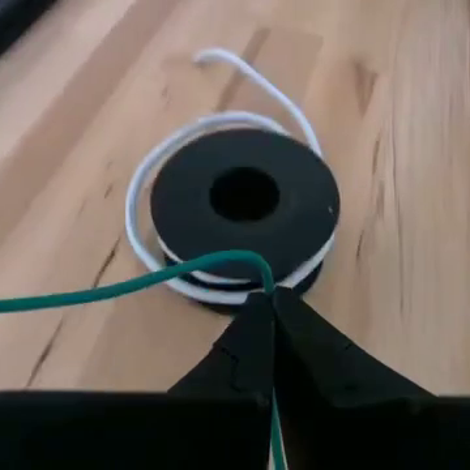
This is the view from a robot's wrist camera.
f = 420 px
Prompt: In the real world, how wide is the round black spool?
1. 0.119 m
2. 0.038 m
3. 0.021 m
4. 0.067 m
Response: 4

